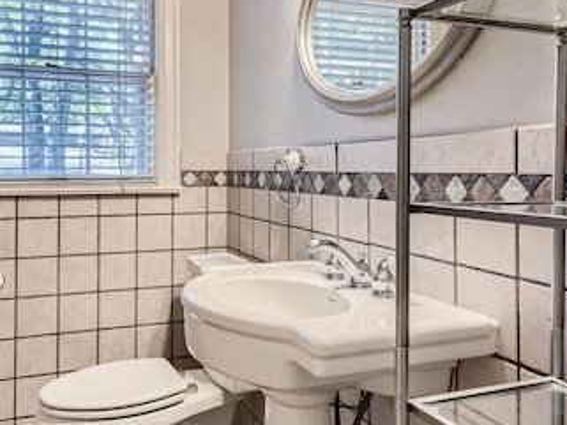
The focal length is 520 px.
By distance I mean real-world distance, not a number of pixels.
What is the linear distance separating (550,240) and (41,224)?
161 cm

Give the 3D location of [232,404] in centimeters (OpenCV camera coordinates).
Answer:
(-18, 61, 171)

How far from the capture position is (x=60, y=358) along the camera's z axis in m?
1.90

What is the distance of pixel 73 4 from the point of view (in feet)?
6.08

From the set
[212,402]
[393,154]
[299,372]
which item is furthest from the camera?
[212,402]

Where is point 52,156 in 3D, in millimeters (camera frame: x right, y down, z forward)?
(-882, -215, 1863)

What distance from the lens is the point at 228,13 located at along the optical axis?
2.10m

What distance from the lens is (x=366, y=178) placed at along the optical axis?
1.33 metres

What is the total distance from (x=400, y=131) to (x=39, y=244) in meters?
1.49

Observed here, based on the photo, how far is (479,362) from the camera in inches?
42.1

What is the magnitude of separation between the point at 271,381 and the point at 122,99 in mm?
1378

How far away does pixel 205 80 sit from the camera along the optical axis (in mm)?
2089

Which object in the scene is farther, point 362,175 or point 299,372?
point 362,175

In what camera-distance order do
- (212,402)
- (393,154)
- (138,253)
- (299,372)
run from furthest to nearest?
(138,253), (212,402), (393,154), (299,372)

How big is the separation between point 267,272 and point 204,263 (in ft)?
1.91

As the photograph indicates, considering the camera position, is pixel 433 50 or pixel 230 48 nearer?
pixel 433 50

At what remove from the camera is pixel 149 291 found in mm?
2031

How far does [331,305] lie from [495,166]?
19.6 inches

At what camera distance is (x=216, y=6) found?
6.84 feet

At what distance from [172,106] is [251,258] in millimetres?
680

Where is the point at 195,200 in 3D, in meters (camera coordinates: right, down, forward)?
(-0.37, -0.05, 2.09)

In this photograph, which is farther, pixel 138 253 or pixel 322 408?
pixel 138 253

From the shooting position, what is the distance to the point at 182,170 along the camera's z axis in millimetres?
2066
